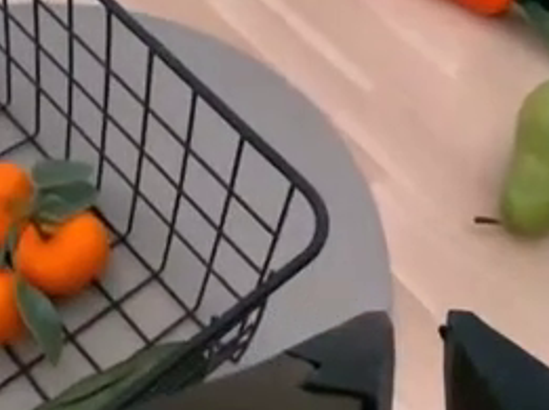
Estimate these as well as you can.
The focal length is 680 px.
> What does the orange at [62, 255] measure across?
46 mm.
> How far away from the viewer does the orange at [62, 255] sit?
329 mm.
